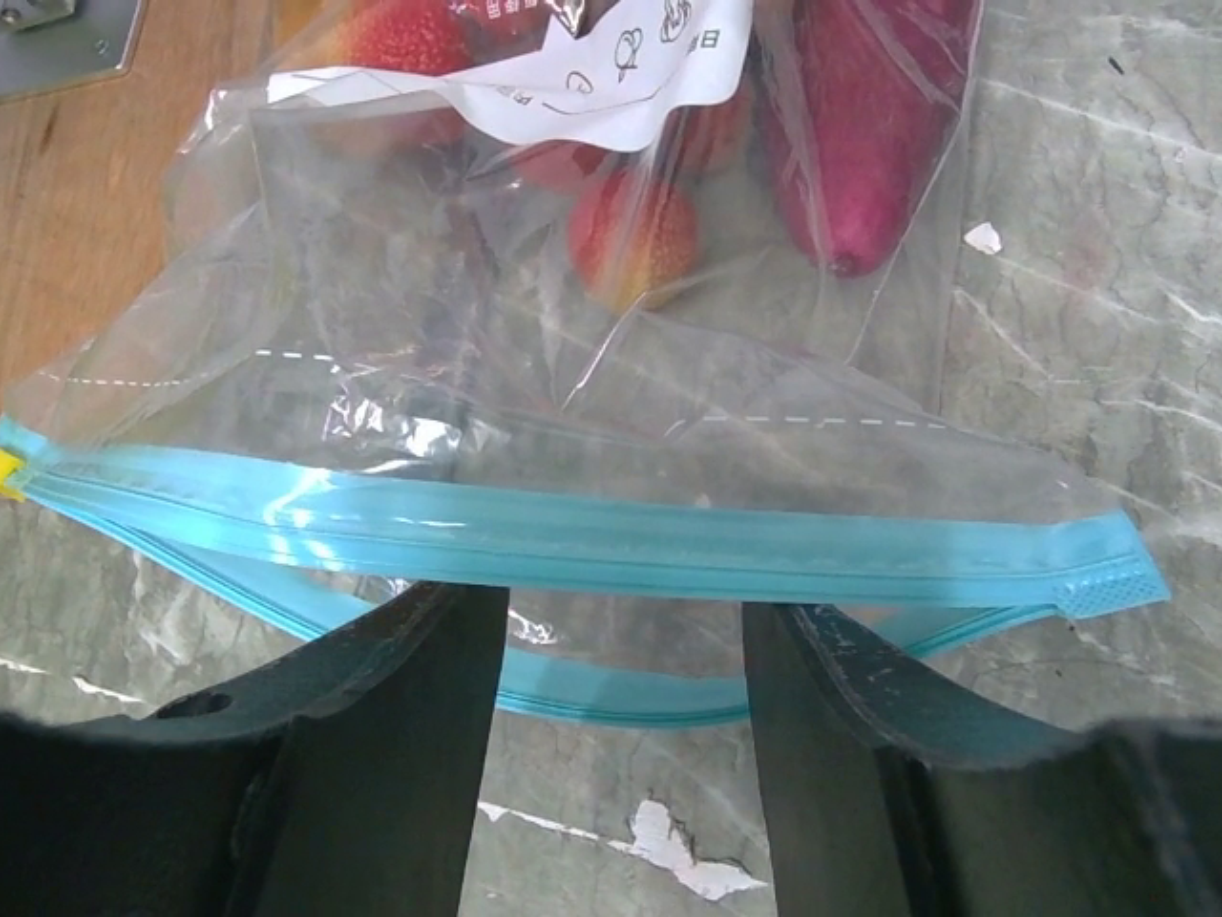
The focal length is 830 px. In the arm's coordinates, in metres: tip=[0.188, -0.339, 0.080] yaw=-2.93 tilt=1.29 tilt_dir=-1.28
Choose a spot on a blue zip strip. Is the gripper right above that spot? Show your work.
Blue zip strip: pixel (461, 530)
Where the gripper would land: (700, 629)
Error right in the image ≈ -0.011 m
Error up in the image ≈ -0.006 m (measured in the arm's xy plane; from this camera angle, the point appears above the landing spot)
Image right, in the arm's axes = (cos(yaw), sin(yaw)) = (cos(-2.93), sin(-2.93)) = (-0.978, -0.210)
Image up, in the arm's axes = (-sin(yaw), cos(yaw)) = (0.210, -0.978)
Move = error right × image right + error up × image up = -0.011 × (-0.978, -0.210) + (-0.006) × (0.210, -0.978) = (0.009, 0.008) m
Goal = tip + move = (0.188, -0.339) + (0.009, 0.008) = (0.197, -0.331) m
Length of the move = √(0.009² + 0.008²) = 0.012 m
Lined up (within 0.02 m)? 0.012 < 0.02, so yes
